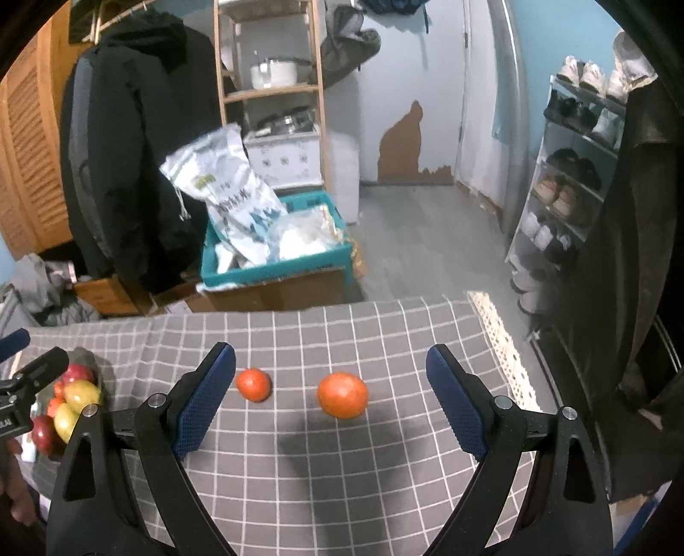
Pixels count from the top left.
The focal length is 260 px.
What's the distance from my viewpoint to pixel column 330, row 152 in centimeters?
That's 103.3 cm.
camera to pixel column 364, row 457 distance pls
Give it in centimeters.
Somewhere near 27.0 cm.
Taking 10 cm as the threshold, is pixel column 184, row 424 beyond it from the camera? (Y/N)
N
